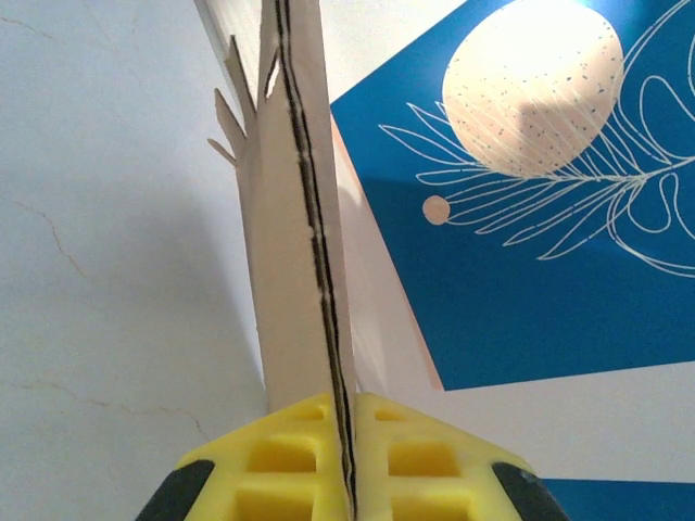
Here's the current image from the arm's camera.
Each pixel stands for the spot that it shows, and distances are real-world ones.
Work out how far the spot at pixel (487,162) is from the spot at pixel (453,186). Roughly is fine.

About 5cm, straight-line.

Depth of the spot at pixel (462,347) from the viewer? Roughly is fine.

Depth: 54cm.

Please identify which of the spot at pixel (168,316) and the spot at pixel (389,163) is nearest the camera.

The spot at pixel (168,316) is nearer.

